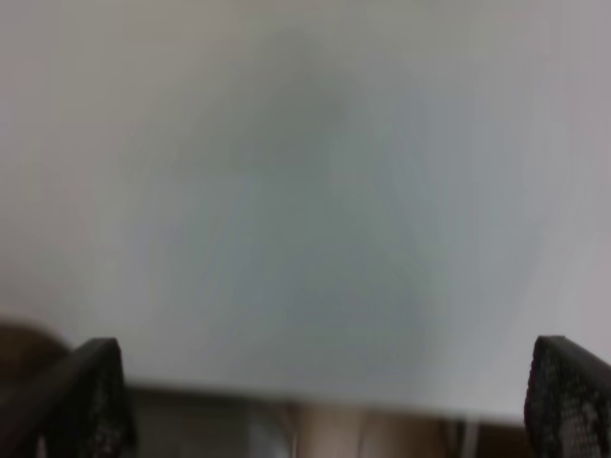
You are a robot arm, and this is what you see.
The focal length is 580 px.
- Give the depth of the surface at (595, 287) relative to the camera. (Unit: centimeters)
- ~27.4 centimeters
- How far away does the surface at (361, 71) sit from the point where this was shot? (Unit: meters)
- ~0.262 meters
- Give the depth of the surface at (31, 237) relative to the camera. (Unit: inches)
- ~11.3 inches
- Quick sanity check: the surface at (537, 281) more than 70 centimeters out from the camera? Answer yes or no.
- no
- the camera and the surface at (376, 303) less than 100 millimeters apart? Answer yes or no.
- no
